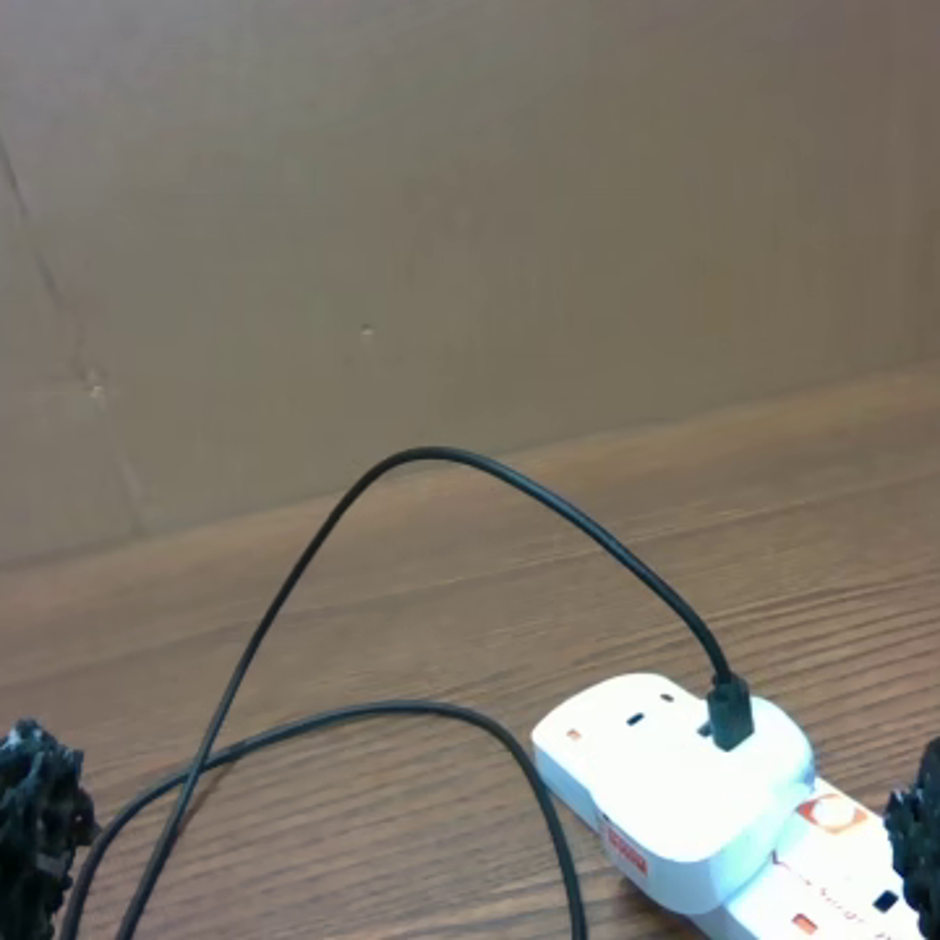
whats the distance to the black plug at (x=727, y=711) from the gripper fingers
A: 0.044 m
B: 0.090 m
C: 0.186 m
D: 0.021 m
Answer: C
